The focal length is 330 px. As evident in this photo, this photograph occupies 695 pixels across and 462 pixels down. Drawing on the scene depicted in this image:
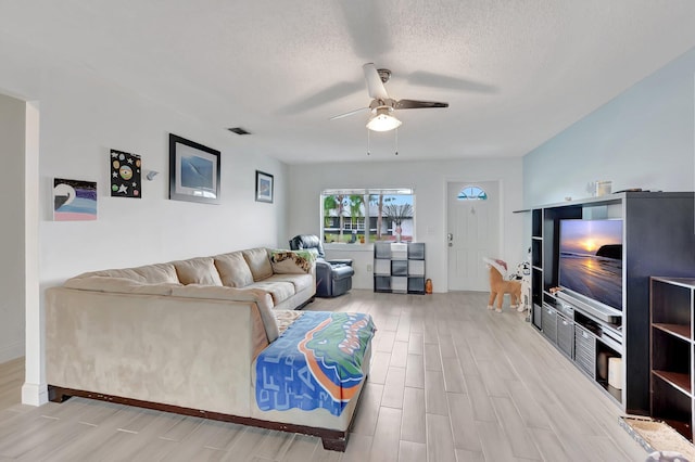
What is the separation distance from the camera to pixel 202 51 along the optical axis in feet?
7.27

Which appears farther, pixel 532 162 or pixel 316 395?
pixel 532 162

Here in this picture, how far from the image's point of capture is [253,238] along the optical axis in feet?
17.0

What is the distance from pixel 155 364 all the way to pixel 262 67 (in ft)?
7.04

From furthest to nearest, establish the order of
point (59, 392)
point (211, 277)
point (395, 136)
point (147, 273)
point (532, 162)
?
point (532, 162)
point (395, 136)
point (211, 277)
point (147, 273)
point (59, 392)

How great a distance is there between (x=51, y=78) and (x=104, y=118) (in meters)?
0.42

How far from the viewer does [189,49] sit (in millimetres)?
2189

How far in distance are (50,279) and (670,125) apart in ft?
14.7

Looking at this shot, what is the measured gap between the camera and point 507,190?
5.79 metres

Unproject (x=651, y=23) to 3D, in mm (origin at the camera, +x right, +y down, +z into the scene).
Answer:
(1713, -1174, 1878)

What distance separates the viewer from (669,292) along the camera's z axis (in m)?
2.09

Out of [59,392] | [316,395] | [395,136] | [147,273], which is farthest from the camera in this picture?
[395,136]

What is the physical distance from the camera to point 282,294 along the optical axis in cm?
386

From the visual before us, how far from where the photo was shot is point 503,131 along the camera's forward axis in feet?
13.5

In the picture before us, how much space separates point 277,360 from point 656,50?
3.09 m

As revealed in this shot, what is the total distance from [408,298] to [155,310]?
4.09 meters

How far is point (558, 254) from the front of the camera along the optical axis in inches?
137

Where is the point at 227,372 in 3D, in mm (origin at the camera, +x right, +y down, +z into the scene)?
(-698, 824, 1935)

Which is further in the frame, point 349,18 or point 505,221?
point 505,221

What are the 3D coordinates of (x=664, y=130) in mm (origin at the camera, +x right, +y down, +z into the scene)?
(2302, -730, 2420)

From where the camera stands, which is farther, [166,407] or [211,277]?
[211,277]

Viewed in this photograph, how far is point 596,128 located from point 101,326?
453 centimetres

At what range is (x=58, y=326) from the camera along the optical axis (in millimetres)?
2238
